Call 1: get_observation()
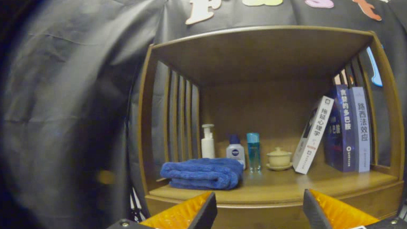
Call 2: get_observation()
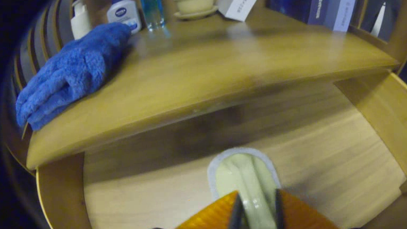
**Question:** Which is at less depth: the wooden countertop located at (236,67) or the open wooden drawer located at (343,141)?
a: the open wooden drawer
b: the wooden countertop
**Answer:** b

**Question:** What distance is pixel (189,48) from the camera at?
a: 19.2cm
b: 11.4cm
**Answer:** a

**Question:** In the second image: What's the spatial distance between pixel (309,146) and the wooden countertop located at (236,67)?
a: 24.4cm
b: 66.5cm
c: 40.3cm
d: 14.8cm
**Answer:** d

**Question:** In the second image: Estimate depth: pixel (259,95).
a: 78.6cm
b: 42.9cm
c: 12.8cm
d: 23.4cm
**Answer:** c

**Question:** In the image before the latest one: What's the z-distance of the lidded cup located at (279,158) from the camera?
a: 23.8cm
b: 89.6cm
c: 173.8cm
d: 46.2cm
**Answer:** d

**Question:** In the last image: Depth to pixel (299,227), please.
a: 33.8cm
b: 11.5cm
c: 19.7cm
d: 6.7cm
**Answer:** d

